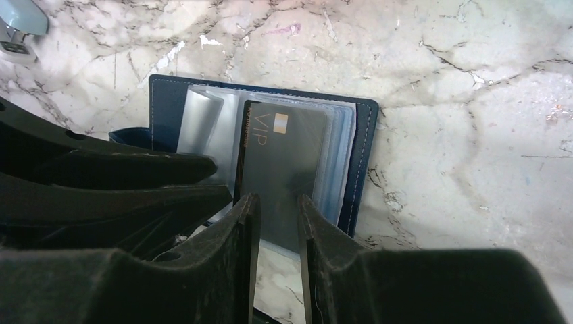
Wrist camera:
Which side of the black VIP credit card at <283, 128> is the midpoint between the black VIP credit card at <283, 128> and the stapler, right or left?
1: left
2: right

1

If the stapler were shoved to the right across the picture, would it head toward the middle or the edge?
1: the edge
2: the middle

2

